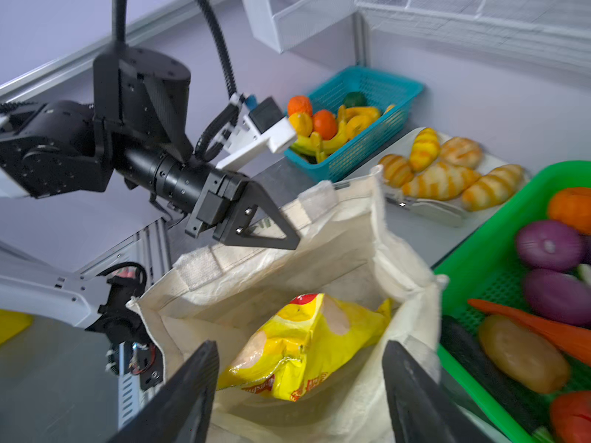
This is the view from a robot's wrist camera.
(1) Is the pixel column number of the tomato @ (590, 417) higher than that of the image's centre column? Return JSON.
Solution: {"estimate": "yes"}
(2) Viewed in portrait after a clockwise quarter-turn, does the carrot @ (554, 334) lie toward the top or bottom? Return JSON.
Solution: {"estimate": "bottom"}
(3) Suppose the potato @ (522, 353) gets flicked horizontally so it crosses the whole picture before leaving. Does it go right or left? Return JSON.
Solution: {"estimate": "left"}
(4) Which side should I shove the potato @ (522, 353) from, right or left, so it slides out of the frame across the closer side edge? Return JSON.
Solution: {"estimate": "left"}
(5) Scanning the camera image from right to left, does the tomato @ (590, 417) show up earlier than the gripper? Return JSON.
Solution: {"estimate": "yes"}
